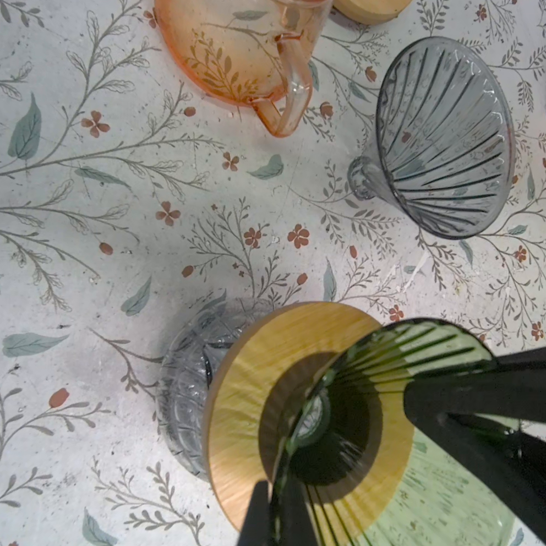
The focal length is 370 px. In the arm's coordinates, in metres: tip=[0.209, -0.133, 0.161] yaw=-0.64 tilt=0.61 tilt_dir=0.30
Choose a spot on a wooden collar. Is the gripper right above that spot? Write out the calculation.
Wooden collar: at (249, 372)
Where the gripper would land: (222, 439)
Error right in the image: about 0.010 m
Error up in the image: about 0.023 m
Image right, in the arm's axes = (cos(yaw), sin(yaw)) = (cos(-0.64), sin(-0.64)) = (0.802, -0.597)
Image up, in the arm's axes = (-sin(yaw), cos(yaw)) = (0.597, 0.802)
Move = error right * image right + error up * image up = 0.010 * (0.802, -0.597) + 0.023 * (0.597, 0.802) = (0.022, 0.012) m
New position = tip + move = (0.209, -0.133) + (0.022, 0.012) = (0.231, -0.121) m
Length of the move = sqrt(0.022^2 + 0.012^2) = 0.025 m
Lined up (within 0.02 m)? 0.025 >= 0.02, so no
